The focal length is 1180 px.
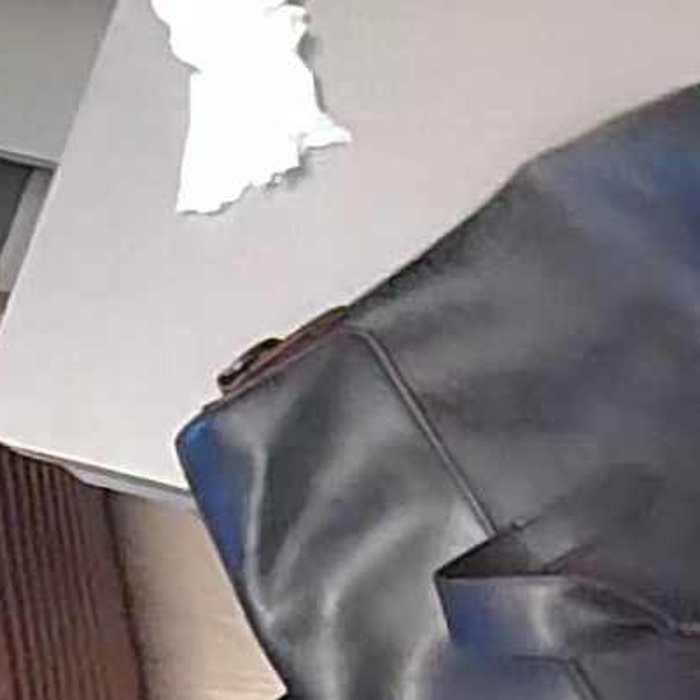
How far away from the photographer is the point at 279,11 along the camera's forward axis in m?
0.592

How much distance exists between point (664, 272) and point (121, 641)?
0.867 metres

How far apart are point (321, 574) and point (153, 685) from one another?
822mm

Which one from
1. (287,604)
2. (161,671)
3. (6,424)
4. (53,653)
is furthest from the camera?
(161,671)

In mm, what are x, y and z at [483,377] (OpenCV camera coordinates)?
(58, 12, 510)

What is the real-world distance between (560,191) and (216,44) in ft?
0.618

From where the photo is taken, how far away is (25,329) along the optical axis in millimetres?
594

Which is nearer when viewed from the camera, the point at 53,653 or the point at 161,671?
the point at 53,653

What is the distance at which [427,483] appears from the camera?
1.643 feet

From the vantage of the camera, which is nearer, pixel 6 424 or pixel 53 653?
pixel 6 424

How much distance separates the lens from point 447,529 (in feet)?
1.630

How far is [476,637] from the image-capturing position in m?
0.441

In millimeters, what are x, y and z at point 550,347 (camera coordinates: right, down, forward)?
(88, -1, 513)

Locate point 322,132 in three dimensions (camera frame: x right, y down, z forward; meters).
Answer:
(-0.013, -0.106, 0.589)

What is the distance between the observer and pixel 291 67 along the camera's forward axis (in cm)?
59.0

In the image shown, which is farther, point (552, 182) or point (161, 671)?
point (161, 671)

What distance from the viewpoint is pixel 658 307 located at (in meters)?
0.506

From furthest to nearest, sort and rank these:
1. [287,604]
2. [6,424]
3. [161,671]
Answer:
[161,671]
[6,424]
[287,604]

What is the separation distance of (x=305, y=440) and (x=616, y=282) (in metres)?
0.151

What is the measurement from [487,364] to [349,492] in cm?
8.2

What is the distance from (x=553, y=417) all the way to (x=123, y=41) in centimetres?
30.7

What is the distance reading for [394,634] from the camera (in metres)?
0.492

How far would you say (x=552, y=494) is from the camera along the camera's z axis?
0.506 m
